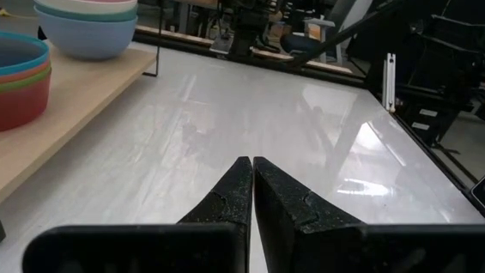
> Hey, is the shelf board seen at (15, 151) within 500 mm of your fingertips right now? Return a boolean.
true
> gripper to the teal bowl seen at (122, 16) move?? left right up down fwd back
Seen from the gripper's frame, the fingertips reach the teal bowl by moving 170 mm left, 61 mm up and 351 mm forward.
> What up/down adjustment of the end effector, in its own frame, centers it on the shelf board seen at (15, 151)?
For the arm to point straight at the shelf board seen at (15, 151), its up/down shift in the gripper's own frame is 54 mm down.
